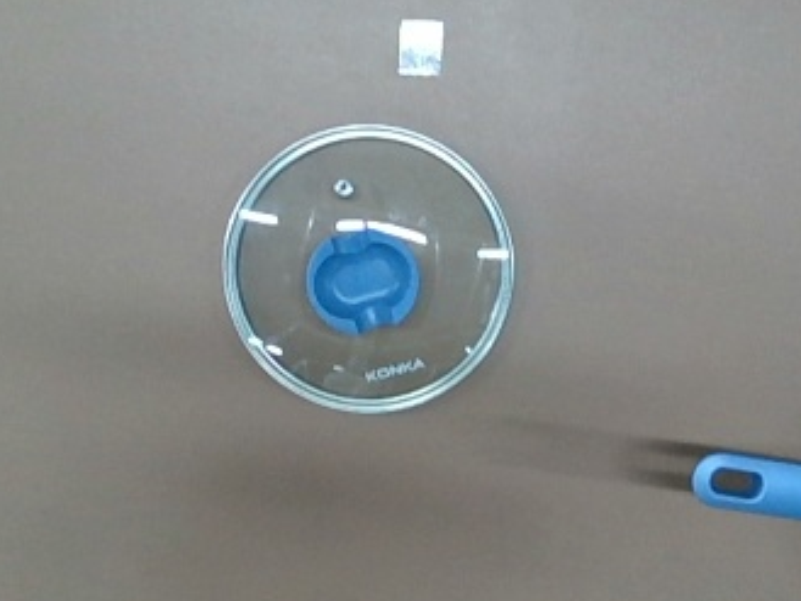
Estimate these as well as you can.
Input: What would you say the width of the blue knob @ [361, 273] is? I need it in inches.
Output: 2.4 in.
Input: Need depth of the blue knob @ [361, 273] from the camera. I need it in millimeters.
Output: 522 mm.
